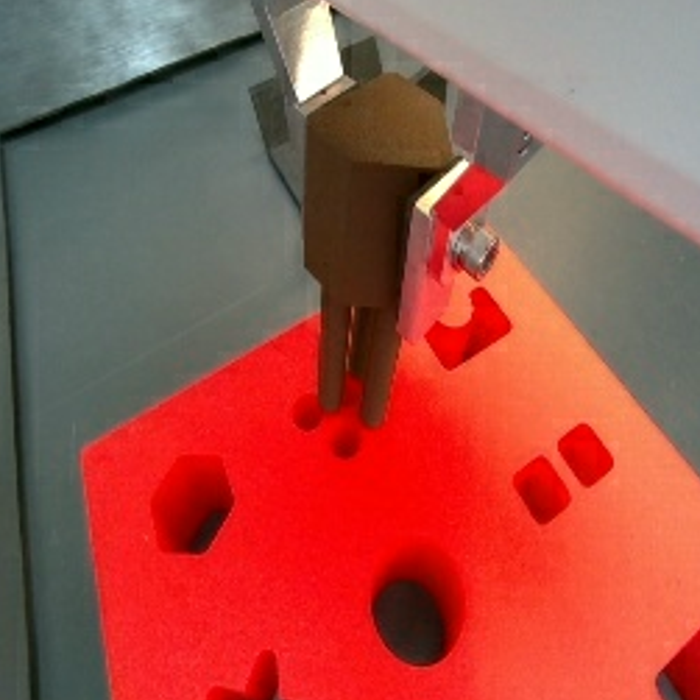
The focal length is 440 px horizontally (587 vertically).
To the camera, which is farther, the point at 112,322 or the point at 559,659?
the point at 112,322

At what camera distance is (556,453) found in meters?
0.188

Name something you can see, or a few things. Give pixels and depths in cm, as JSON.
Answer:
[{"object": "board", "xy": [274, 542], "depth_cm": 17.4}]

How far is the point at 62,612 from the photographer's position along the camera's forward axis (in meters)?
0.210

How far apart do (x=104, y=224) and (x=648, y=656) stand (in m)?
0.384

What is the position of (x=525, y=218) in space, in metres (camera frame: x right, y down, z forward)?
(0.131, -0.074, 0.328)

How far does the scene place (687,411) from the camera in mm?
252

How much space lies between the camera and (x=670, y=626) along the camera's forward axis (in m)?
0.156

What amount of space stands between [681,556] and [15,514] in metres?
0.308

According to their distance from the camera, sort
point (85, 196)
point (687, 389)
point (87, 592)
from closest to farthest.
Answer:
point (87, 592)
point (687, 389)
point (85, 196)

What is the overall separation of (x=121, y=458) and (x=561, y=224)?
12.19 inches

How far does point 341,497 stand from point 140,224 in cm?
25.4

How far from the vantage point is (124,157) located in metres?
0.379

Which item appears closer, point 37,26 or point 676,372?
point 676,372

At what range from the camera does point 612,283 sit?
298mm

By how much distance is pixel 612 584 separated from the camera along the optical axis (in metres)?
0.163

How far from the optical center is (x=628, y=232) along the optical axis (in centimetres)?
31.9

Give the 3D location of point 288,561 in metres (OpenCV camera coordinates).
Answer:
(-0.024, 0.062, 0.170)
